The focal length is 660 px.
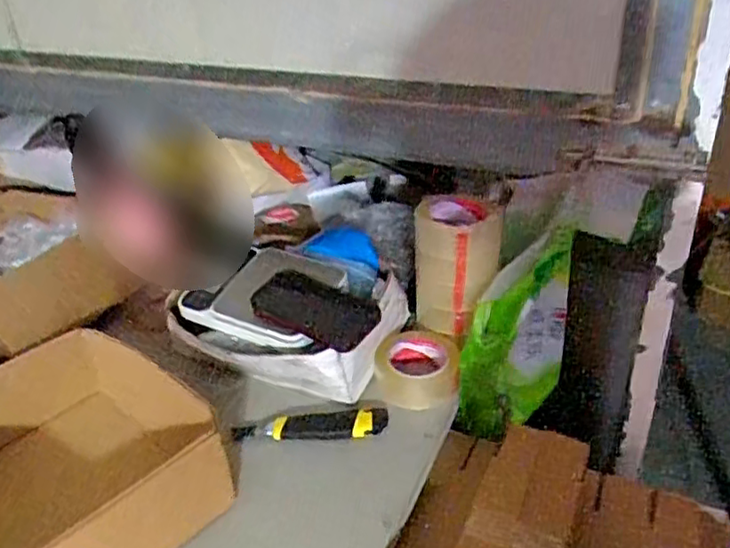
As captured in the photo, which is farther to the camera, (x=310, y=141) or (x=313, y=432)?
(x=310, y=141)

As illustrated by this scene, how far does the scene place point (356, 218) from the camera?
46.01 inches

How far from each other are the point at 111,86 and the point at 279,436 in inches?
26.51

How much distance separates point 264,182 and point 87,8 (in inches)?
19.34

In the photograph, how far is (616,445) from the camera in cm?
94.4

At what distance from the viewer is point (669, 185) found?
744 millimetres

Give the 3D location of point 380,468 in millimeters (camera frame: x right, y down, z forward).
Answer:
(18, 224, 760)

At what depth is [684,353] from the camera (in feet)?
2.867

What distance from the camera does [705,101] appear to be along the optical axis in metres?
0.675

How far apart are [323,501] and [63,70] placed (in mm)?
850

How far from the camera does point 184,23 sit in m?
0.968

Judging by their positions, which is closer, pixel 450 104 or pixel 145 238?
pixel 450 104

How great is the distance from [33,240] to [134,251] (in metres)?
0.219

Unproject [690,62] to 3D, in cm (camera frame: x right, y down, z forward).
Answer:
(32.3, -21.0, 64.9)

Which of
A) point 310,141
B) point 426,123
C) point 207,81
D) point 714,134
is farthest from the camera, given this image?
point 310,141

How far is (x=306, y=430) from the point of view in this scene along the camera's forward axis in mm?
802

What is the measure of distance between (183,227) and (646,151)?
89.3 cm

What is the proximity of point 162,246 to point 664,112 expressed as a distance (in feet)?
3.288

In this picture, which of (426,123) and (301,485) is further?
(426,123)

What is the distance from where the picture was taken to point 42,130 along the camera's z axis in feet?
4.544

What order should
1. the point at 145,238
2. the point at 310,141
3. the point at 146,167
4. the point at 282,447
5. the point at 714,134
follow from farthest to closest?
the point at 145,238
the point at 146,167
the point at 310,141
the point at 282,447
the point at 714,134

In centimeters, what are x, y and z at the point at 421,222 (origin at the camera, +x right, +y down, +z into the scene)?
(7.1, -6.5, 83.6)

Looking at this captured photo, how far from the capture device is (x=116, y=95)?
1115mm
